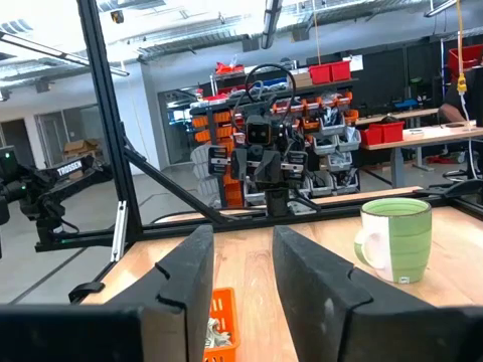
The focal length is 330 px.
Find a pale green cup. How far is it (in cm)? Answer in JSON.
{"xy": [392, 244], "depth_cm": 43.0}
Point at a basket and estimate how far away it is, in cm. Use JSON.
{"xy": [222, 301], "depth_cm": 40.3}
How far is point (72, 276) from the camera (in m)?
2.627
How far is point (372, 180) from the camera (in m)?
3.504
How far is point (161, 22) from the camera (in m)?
4.254
